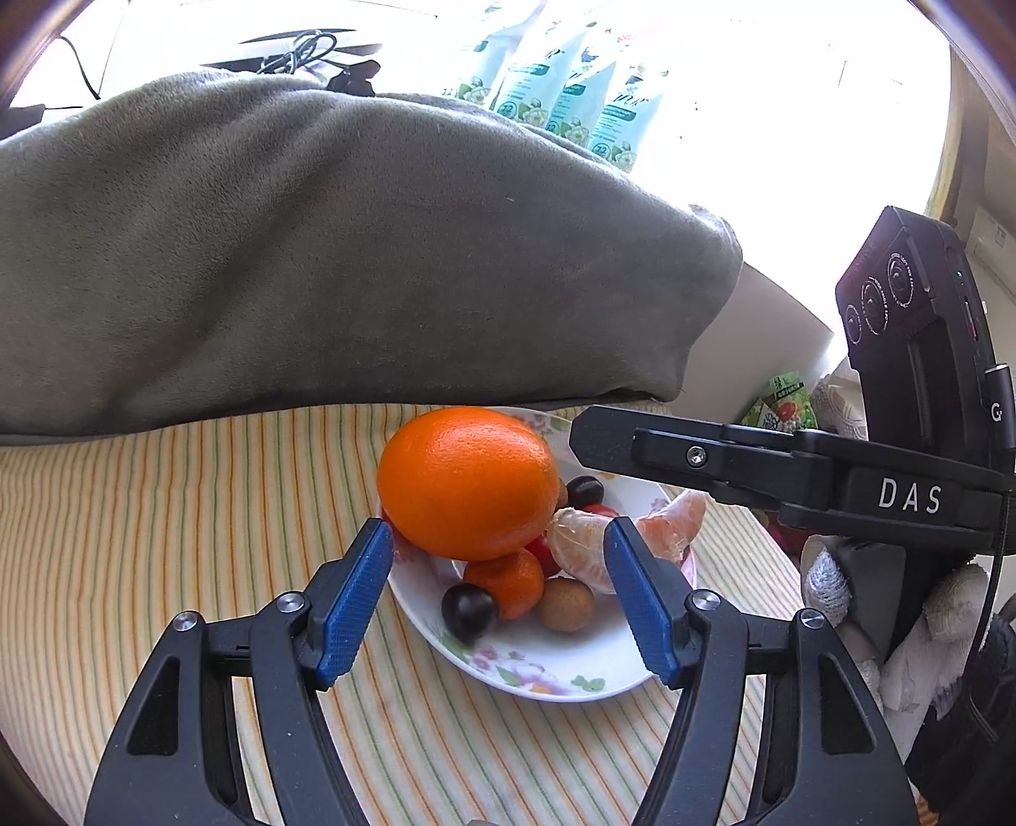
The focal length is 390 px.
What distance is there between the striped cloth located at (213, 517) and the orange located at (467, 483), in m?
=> 0.136 m.
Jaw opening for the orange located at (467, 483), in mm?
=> 73 mm.
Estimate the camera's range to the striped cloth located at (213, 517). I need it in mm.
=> 153 mm.
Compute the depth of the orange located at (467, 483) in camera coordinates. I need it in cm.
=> 13.7 cm.
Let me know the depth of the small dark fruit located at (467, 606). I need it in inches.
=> 5.5 in.
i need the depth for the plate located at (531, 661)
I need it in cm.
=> 14.5 cm.
